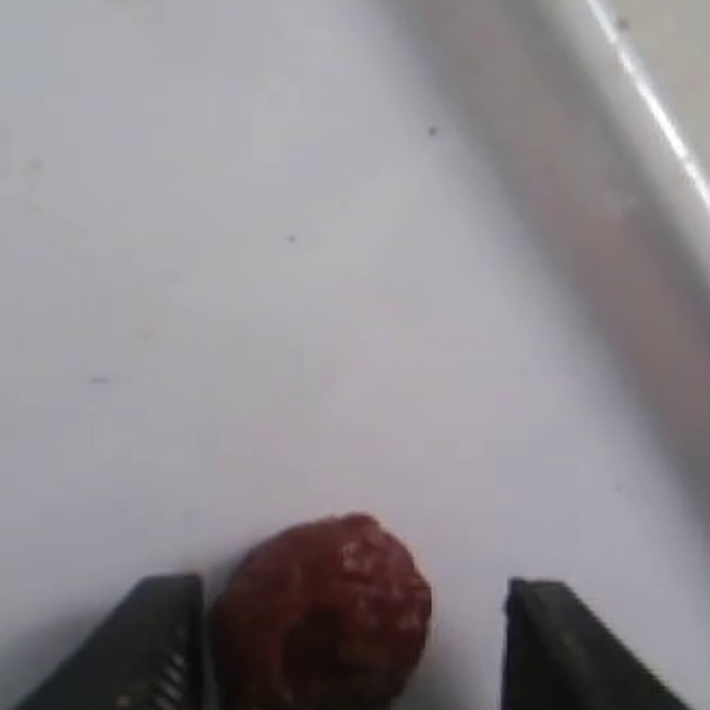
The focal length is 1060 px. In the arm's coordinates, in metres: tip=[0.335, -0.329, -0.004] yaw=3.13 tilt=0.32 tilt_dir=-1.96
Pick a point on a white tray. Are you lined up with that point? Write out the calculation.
White tray: at (70, 285)
Spot straight below the gripper: (367, 655)
Error right in the picture: about -0.034 m
Error up in the picture: about 0.042 m
Picture right, in the arm's axes = (cos(yaw), sin(yaw)) = (cos(3.13), sin(3.13)) = (-1.000, 0.012)
Picture up, in the arm's axes = (-sin(yaw), cos(yaw)) = (-0.012, -1.000)
Move = error right * picture right + error up * picture up = -0.034 * (-1.000, 0.012) + 0.042 * (-0.012, -1.000) = (0.033, -0.042) m
Goal = tip + move = (0.335, -0.329) + (0.033, -0.042) = (0.368, -0.371) m
Distance to move = sqrt(0.033^2 + (-0.042)^2) = 0.053 m
Lined up (within 0.02 m)? 0.053 >= 0.02, so no
